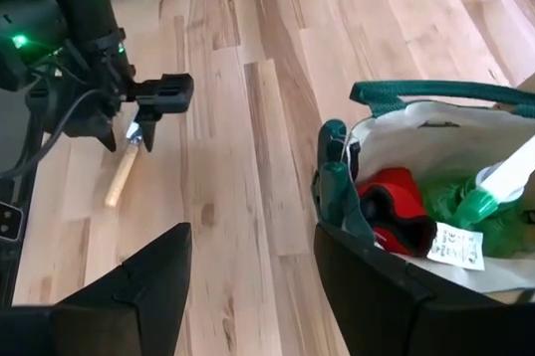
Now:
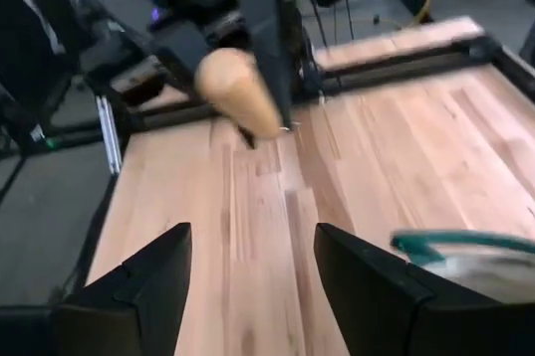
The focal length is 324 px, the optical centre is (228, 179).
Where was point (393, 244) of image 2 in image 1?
[352, 95]
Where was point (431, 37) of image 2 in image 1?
out of view
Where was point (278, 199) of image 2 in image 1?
[237, 72]
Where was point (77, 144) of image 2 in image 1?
hidden
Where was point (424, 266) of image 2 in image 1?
[382, 110]
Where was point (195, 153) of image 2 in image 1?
[144, 27]
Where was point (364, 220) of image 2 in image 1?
[326, 90]
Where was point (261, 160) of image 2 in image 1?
[218, 32]
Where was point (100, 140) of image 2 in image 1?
hidden
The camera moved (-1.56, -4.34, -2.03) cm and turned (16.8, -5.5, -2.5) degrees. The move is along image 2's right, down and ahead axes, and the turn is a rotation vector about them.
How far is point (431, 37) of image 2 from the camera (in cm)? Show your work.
In image 1: out of view, so can't triangulate
Estimated depth ≈ 68.3 cm
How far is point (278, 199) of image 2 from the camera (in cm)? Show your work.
In image 1: (237, 72)
Lens distortion: small
Corrected for the turn = (237, 72) rotated by (-16.8, 5.5, 2.5) degrees = (270, 171)
Disparity in y = 171 − 199 = -28 px
Pixels from centre = 171 − 179 = -8 px
Depth = (focal length × move down − pixels from centre × move ahead) / disparity = (324 × (-4.34) − (-8) × (-2.03)) / (-28) = (-1406.16 − 16.24) / (-28) = -1422.4 / (-28) = 50.8 cm
